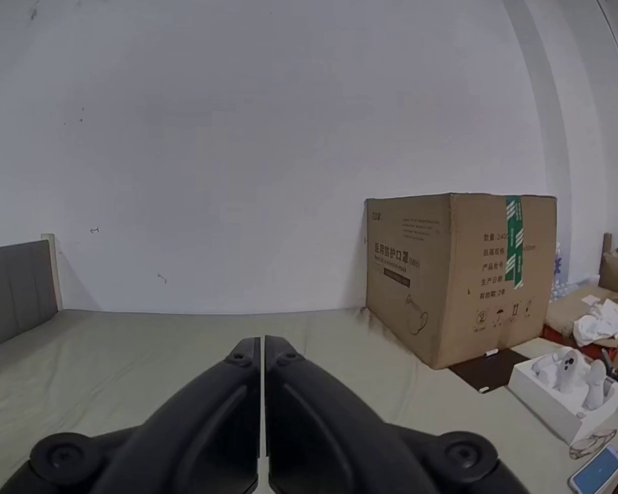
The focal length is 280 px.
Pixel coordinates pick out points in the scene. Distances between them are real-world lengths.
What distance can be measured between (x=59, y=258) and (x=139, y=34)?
1.216 metres

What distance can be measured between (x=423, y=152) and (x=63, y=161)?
1781mm

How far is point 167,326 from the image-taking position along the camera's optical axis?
1008 millimetres

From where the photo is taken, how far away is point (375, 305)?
3.988 ft

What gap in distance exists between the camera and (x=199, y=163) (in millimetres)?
1111

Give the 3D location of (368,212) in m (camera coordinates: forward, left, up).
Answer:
(1.276, -0.272, 0.153)

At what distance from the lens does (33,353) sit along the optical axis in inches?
23.31

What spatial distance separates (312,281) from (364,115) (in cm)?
80.3

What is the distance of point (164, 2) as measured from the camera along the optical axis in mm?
953

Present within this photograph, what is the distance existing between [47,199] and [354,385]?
1.540 m

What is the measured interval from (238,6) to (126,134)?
85.3cm

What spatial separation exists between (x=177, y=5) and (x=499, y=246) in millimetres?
1725

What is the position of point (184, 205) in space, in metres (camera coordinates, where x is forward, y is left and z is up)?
(1.122, 0.528, 0.175)

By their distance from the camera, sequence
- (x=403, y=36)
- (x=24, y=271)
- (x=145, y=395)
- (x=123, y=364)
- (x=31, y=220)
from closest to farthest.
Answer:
(x=145, y=395) < (x=123, y=364) < (x=24, y=271) < (x=31, y=220) < (x=403, y=36)

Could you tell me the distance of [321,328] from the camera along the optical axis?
1073 mm

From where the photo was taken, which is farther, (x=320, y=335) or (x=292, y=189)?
(x=292, y=189)

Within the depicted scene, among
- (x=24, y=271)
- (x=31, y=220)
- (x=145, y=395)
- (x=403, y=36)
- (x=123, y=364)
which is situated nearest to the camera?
(x=145, y=395)

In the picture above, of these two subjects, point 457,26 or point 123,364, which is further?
point 457,26

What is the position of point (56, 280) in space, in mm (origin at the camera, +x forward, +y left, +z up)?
(1007, 1219, -198)

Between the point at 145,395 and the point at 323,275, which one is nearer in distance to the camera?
the point at 145,395

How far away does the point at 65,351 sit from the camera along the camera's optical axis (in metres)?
0.664

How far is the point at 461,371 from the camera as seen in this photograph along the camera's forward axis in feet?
2.339

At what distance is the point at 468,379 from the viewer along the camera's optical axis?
66.9cm
